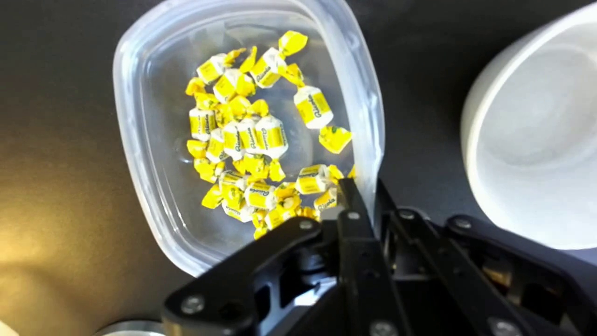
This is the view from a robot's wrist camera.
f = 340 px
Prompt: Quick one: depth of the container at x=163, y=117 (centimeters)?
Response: Approximately 23.9 centimeters

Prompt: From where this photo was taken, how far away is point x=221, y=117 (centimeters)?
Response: Approximately 23.2 centimeters

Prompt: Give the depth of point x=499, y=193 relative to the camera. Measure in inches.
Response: Approximately 10.0 inches

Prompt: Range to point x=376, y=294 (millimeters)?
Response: Approximately 79 millimeters

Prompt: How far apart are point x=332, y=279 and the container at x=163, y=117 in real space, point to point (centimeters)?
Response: Approximately 17.4 centimeters

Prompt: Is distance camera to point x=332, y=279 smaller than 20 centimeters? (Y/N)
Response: Y

